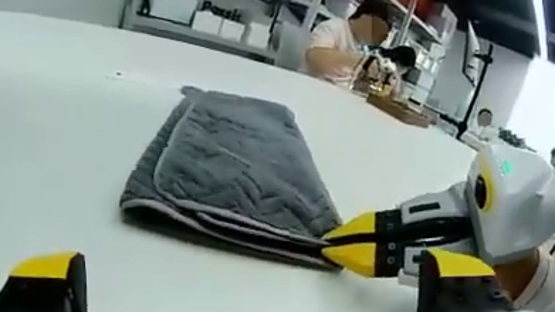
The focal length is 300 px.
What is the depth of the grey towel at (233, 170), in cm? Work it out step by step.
Physical size ≈ 18.9 cm
Edges: (146, 149), (328, 194)
Size in the image = √((328 − 146)² + (194 − 149)²) = 187 px
Depth = focal length × physical size ÷ size in the image = 300 × 18.9 ÷ 187 = 30.3 cm
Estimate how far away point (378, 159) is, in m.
0.567
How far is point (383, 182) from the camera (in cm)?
46.5
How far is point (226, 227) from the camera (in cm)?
21.9
